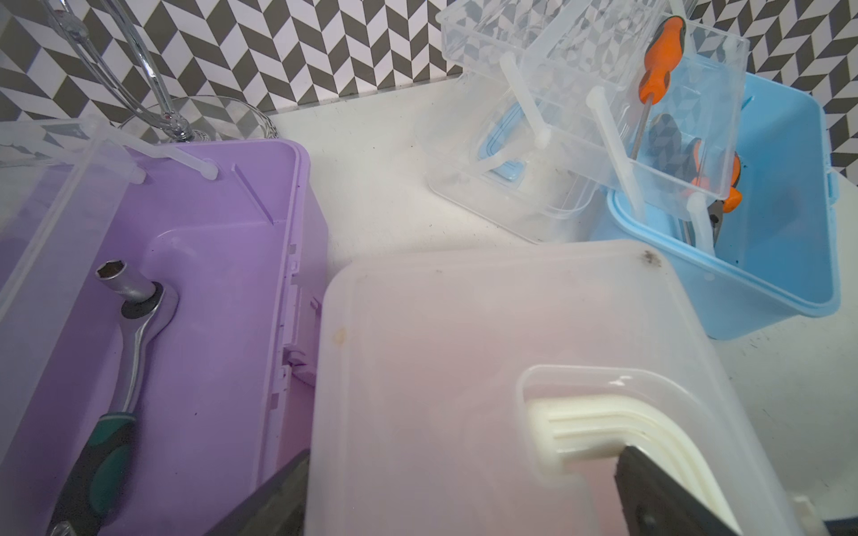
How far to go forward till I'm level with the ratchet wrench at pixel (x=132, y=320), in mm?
Around 114 mm forward.
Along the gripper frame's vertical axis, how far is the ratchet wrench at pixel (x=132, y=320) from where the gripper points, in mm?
Move the gripper 30 mm down.
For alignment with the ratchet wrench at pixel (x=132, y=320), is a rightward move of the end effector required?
no
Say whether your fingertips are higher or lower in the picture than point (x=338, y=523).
The fingertips are higher in the picture.
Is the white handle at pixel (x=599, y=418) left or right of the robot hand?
It's right for the white handle at pixel (x=599, y=418).
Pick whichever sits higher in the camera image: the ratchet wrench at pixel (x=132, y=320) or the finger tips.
The ratchet wrench at pixel (x=132, y=320) is higher in the camera image.
